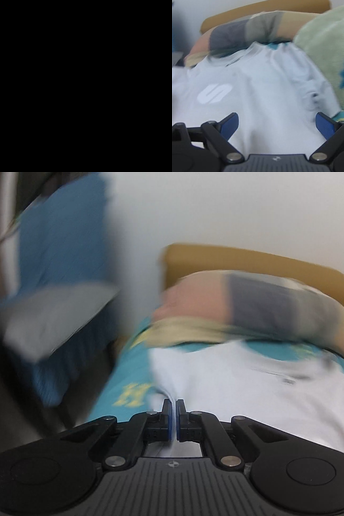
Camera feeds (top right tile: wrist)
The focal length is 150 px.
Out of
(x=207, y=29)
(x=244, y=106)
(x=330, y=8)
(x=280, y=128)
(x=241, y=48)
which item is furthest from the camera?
(x=207, y=29)

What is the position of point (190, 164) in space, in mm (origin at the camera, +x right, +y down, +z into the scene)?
(-31, 34, 52)

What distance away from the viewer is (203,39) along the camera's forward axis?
59.7cm

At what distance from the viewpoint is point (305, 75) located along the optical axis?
0.775 feet

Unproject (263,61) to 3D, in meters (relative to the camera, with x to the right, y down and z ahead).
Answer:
(0.015, -0.066, 0.393)

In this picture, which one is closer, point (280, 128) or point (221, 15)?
point (280, 128)

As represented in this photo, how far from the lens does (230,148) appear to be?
66mm

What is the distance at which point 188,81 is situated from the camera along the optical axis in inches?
16.93

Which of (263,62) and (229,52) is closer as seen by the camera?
(263,62)

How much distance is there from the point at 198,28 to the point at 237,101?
0.957 meters

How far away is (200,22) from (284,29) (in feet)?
2.493

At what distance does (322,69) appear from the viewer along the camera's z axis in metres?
0.239

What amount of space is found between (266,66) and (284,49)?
70 millimetres

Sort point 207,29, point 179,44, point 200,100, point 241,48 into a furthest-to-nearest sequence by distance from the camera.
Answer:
point 179,44, point 207,29, point 241,48, point 200,100

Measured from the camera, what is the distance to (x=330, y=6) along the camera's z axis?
2.336 feet

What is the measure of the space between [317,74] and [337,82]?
0.038 metres

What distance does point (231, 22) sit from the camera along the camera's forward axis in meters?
0.612

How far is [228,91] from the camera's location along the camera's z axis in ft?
1.034

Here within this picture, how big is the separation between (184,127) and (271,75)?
0.262 metres

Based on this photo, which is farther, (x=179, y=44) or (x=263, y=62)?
(x=179, y=44)

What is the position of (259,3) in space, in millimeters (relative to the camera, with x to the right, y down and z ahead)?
(-5, -501, 793)

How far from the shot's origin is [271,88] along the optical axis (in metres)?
0.289

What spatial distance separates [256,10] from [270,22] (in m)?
0.322
